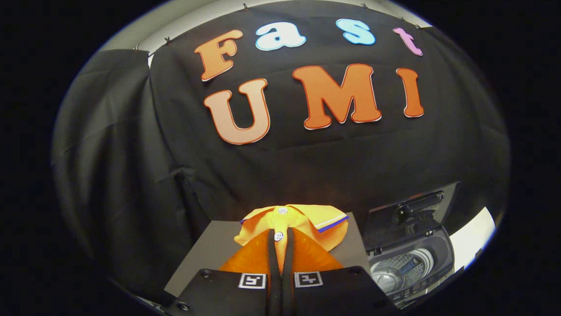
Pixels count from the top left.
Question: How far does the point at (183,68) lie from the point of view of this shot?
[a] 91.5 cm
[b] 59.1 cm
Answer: b

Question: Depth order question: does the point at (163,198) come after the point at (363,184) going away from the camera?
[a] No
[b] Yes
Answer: a

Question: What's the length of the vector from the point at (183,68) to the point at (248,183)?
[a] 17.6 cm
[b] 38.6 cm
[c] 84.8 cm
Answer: c

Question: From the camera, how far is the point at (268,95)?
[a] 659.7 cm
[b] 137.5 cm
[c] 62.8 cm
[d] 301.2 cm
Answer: c

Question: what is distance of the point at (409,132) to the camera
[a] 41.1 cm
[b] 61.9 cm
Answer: b

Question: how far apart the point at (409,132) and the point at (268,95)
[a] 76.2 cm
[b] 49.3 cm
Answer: a

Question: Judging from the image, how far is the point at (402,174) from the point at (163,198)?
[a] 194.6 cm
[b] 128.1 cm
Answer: b

